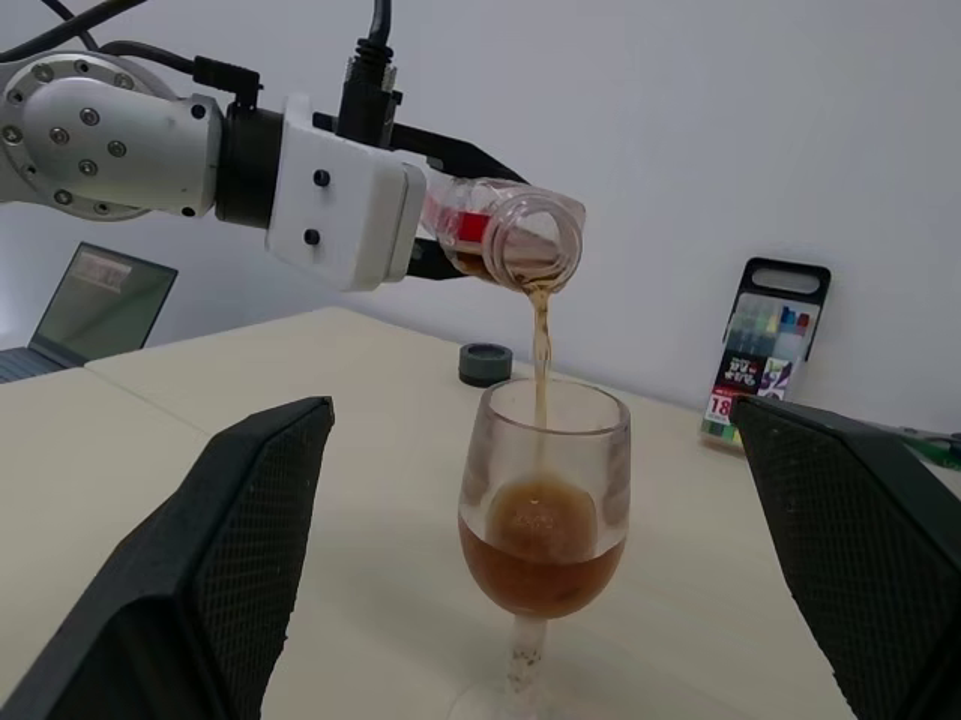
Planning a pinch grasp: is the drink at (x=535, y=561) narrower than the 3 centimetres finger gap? no
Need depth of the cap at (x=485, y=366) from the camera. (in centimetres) roughly 67.0 centimetres
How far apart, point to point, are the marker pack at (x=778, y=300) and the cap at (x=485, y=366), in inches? roughly 12.1 inches
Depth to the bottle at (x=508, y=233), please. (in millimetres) roughly 228 millimetres
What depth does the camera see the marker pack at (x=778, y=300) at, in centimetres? roughly 57.6 centimetres
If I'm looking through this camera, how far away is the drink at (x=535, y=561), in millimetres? roughly 216 millimetres
